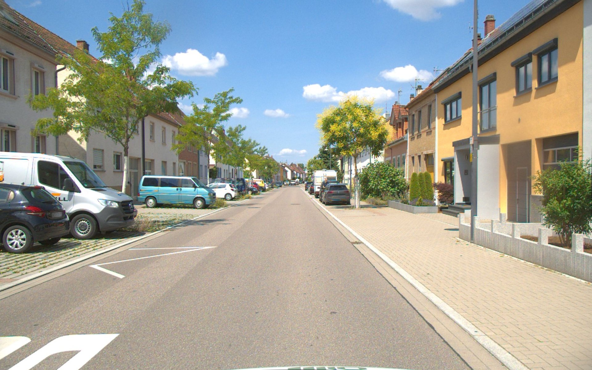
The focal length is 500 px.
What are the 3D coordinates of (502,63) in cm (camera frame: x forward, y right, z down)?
(1983, 803, -450)

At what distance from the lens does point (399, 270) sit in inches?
349

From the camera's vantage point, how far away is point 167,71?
56.1 feet

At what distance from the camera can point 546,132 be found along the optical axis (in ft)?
53.3

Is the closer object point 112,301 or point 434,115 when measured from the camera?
point 112,301

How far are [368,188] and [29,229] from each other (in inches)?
1198

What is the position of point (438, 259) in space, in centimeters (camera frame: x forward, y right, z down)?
(991, 275, 146)

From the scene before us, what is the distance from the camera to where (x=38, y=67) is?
23.6 meters

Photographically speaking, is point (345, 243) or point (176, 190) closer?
point (345, 243)

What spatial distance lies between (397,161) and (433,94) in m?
12.7

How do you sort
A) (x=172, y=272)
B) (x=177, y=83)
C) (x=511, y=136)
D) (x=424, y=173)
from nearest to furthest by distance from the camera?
(x=172, y=272) < (x=177, y=83) < (x=511, y=136) < (x=424, y=173)

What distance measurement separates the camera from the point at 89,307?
6449 millimetres

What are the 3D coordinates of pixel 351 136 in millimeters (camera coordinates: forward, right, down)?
(27890, 2868, -2414)

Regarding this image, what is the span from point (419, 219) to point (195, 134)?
58.0 ft

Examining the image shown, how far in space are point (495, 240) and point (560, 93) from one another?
6.79m

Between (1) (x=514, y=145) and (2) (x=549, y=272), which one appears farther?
(1) (x=514, y=145)

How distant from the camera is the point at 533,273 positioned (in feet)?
26.3

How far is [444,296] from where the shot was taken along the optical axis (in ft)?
22.4

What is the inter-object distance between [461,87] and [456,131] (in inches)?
86.6

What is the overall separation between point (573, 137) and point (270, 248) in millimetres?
9972

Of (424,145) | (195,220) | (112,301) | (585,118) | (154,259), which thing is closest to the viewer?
(112,301)

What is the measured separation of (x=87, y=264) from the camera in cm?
1024

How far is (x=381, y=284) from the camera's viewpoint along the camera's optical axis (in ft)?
25.3
